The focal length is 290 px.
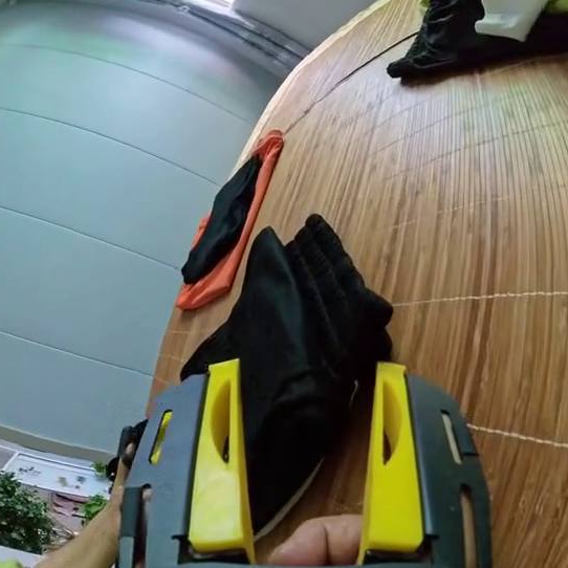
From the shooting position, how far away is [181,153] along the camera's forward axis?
5.599 ft

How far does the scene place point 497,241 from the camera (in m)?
0.152

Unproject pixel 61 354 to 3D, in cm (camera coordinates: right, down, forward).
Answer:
(-112.0, 26.4, 120.3)

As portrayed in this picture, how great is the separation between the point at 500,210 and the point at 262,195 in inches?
20.30

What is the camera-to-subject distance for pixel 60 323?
48.29 inches

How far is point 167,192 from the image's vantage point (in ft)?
5.345

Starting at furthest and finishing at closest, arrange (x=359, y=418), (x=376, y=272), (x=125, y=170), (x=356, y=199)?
1. (x=125, y=170)
2. (x=356, y=199)
3. (x=376, y=272)
4. (x=359, y=418)

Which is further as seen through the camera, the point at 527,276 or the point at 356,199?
the point at 356,199

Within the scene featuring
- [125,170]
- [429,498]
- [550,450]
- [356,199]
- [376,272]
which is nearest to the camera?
[429,498]

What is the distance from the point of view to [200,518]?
5.2 centimetres

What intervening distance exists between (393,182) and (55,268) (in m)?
1.584

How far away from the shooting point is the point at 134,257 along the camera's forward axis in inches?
58.56

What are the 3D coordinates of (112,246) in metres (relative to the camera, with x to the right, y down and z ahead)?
(-0.889, -0.243, 1.428)

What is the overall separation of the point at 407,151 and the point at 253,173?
0.463 m

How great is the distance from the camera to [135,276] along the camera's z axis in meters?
1.478

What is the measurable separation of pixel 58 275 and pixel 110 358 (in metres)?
0.512

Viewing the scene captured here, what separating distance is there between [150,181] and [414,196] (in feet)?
5.522

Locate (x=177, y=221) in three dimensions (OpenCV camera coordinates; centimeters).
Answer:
(-59.8, -37.6, 164.2)

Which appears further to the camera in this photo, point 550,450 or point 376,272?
point 376,272

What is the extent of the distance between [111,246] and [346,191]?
4.791ft

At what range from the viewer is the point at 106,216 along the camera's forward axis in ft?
4.694

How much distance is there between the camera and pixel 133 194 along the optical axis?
1.523 meters

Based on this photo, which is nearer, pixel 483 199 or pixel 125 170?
pixel 483 199
